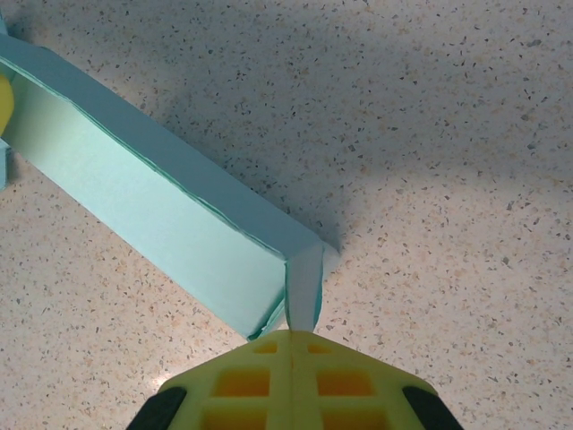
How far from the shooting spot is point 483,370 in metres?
0.201

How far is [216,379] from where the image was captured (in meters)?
0.067

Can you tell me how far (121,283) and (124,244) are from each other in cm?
2.8

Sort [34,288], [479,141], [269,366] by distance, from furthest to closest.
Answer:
[34,288]
[479,141]
[269,366]

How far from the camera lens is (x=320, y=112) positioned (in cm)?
22.7

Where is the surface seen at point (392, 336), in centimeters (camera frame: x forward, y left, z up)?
(21.2, -6.4, -7.1)

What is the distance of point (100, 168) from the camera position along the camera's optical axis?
0.134 metres

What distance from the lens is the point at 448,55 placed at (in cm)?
21.3

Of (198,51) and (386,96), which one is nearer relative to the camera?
(386,96)

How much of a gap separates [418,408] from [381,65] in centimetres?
21.2

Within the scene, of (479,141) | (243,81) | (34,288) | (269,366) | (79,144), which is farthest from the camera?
(34,288)

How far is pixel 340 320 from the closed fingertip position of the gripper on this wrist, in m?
0.133

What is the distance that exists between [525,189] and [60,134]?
0.776 feet

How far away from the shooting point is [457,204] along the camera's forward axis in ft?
0.683

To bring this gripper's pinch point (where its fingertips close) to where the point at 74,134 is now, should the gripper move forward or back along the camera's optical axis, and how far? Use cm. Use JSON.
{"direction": "forward", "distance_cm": 4.2}

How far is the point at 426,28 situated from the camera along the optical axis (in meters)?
0.216

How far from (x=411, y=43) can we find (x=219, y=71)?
0.127 meters

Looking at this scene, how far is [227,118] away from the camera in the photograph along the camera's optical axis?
24.0 cm

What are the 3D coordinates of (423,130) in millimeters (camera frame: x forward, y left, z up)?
(214, -83, 54)

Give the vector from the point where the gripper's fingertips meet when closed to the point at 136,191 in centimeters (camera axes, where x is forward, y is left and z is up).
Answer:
(3.8, 5.8, 4.5)

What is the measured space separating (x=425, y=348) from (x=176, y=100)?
0.232 metres

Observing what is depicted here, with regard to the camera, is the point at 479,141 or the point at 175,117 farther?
the point at 175,117

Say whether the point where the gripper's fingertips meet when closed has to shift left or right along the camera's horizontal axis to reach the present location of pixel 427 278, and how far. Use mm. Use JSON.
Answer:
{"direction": "right", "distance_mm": 82}

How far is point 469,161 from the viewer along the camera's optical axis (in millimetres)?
208

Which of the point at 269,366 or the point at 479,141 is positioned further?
the point at 479,141

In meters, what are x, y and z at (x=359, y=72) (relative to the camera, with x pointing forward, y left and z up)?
(0.223, -0.046, 0.094)

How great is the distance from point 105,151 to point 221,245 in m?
0.059
